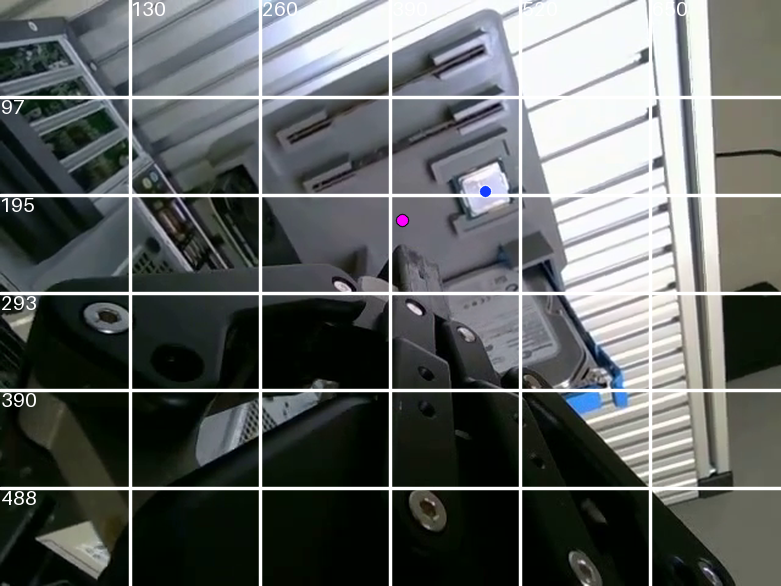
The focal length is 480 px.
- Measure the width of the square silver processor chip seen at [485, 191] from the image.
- approximately 3.3 centimetres
